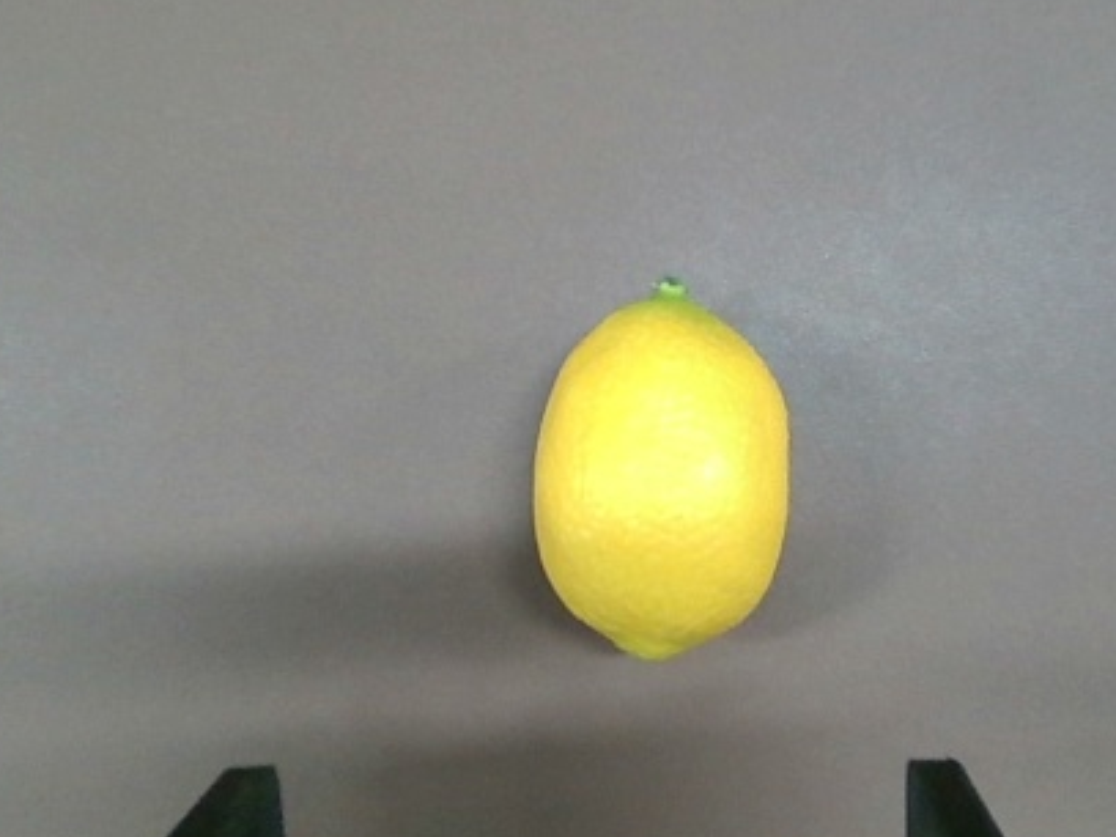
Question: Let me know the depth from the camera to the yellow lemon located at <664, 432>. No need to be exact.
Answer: Approximately 9 in.

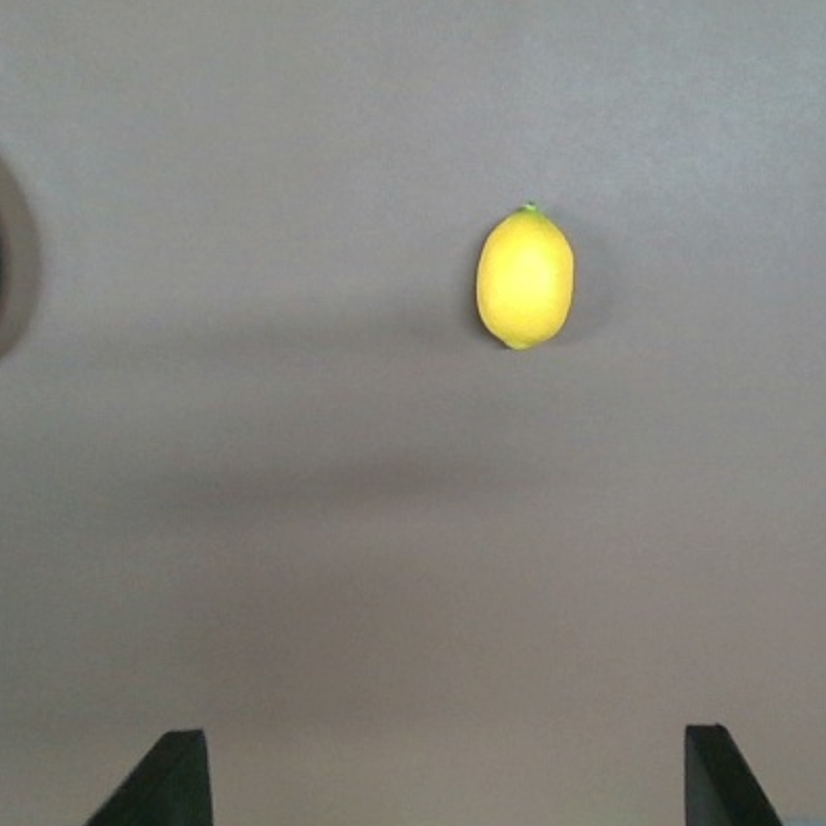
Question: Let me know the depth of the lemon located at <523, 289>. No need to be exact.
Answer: Approximately 20 in.

